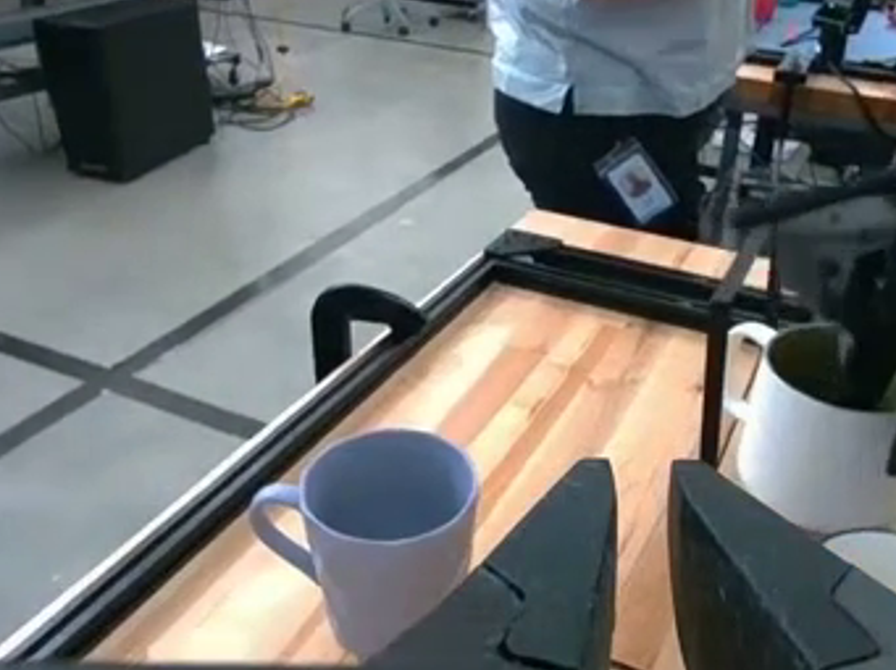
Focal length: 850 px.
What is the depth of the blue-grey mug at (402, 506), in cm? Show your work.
Actual size ≈ 9.7 cm
Edge pixels: (312, 577), (465, 457)
Size in the image = sqrt((465 - 312)^2 + (577 - 457)^2) = 194 px
Distance = focal length * actual size / size in the image = 850 * 9.7 / 194 = 42.5 cm
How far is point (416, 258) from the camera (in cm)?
288.1
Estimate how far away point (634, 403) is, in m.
0.68
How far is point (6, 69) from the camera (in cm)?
338.6
